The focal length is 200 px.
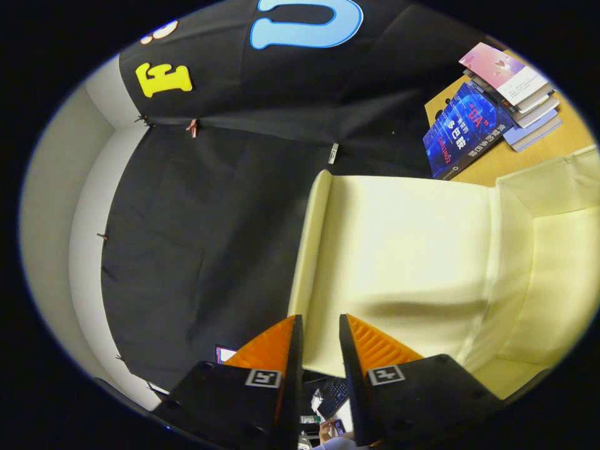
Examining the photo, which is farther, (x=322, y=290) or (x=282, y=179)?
(x=282, y=179)

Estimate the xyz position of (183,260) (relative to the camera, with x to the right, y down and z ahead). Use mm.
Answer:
(-490, 160, 746)

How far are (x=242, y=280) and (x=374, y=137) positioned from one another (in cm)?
88.6

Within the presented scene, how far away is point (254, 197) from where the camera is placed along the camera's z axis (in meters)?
0.812

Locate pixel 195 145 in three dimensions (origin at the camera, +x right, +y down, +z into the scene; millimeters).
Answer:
(-522, -447, 851)

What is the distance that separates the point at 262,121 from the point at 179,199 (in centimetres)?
54.2

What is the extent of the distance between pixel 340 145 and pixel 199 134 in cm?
71.4

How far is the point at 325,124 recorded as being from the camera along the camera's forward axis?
0.797 meters

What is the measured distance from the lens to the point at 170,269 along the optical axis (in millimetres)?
732

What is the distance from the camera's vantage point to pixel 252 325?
2.344 ft

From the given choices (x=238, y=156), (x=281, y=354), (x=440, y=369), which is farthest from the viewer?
(x=238, y=156)

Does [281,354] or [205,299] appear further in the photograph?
[205,299]

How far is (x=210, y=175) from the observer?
821 mm

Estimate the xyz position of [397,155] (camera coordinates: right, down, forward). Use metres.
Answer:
(0.422, -0.360, 0.792)

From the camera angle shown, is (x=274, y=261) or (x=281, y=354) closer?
(x=281, y=354)

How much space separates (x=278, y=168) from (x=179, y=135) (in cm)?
61.1

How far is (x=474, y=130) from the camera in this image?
24.0 cm

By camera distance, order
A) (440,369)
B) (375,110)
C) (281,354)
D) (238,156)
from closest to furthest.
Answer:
(440,369)
(281,354)
(375,110)
(238,156)

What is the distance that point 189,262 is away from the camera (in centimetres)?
74.7

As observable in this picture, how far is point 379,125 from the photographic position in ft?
2.428

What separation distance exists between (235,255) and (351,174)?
60.7 cm

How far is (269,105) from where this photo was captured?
0.733 m

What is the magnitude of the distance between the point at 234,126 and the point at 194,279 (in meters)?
0.808
